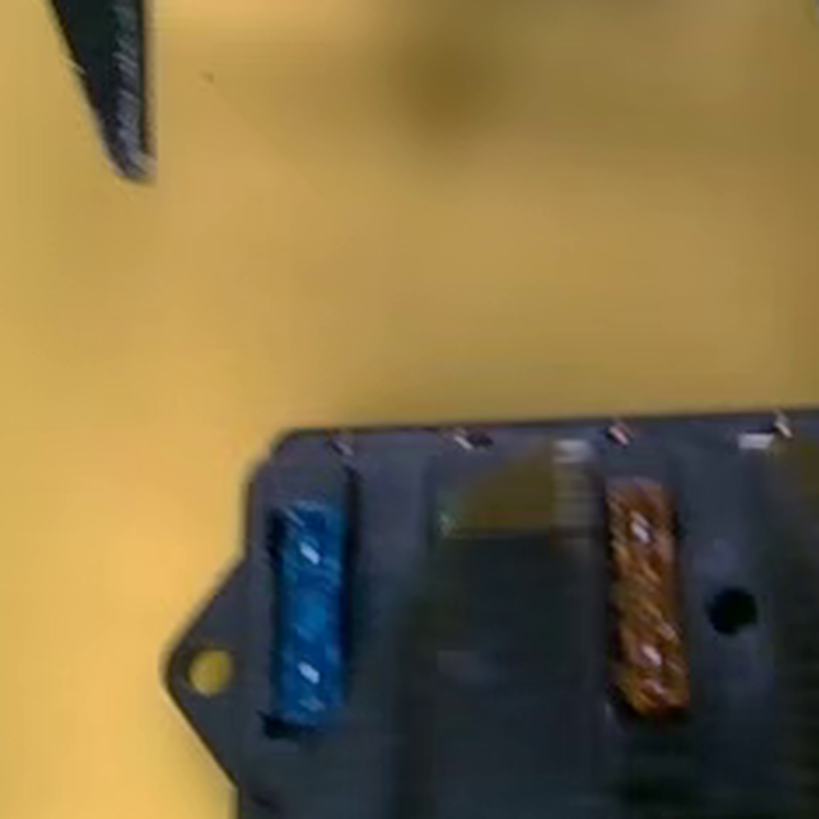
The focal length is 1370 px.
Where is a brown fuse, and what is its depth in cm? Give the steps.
Position in the image: (645, 607)
Opposite edges: (643, 480), (652, 717)
Size in the image = √((652 − 643)² + (717 − 480)²) = 237 px
Physical size ≈ 2.1 cm
Depth = focal length × physical size / size in the image = 1370 × 2.1 / 237 = 12.1 cm
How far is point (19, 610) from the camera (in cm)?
15.1
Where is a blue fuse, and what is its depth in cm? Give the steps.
Position in the image: (313, 526)
Opposite edges: (308, 730), (313, 502)
Size in the image = √((313 − 308)² + (730 − 502)²) = 228 px
Physical size ≈ 2.0 cm
Depth = focal length × physical size / size in the image = 1370 × 2.0 / 228 = 12.0 cm
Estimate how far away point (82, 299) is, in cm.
16.4
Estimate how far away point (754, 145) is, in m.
0.173
